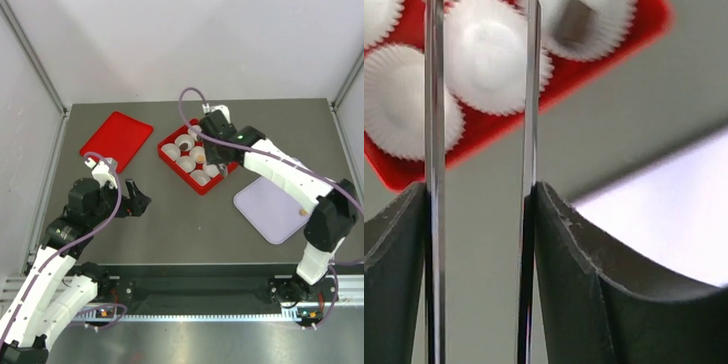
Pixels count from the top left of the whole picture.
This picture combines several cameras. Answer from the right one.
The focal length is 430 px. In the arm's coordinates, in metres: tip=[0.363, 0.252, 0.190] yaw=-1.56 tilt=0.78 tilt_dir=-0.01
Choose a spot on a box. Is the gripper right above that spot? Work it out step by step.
Box: at (397, 173)
Going straight down, the gripper lands at: (477, 147)
Error right in the picture ~ -0.051 m
Error up in the picture ~ -0.019 m
Picture right, in the arm's axes = (cos(yaw), sin(yaw)) = (cos(-1.56), sin(-1.56)) = (0.011, -1.000)
Picture up, in the arm's axes = (-sin(yaw), cos(yaw)) = (1.000, 0.011)
Move = error right * picture right + error up * picture up = -0.051 * (0.011, -1.000) + (-0.019) * (1.000, 0.011) = (-0.020, 0.051) m
Target = tip + move = (0.363, 0.252) + (-0.020, 0.051) = (0.343, 0.303) m
Distance to move = sqrt((-0.020)**2 + 0.051**2) = 0.055 m
Lined up (within 0.02 m)? 0.055 >= 0.02, so no
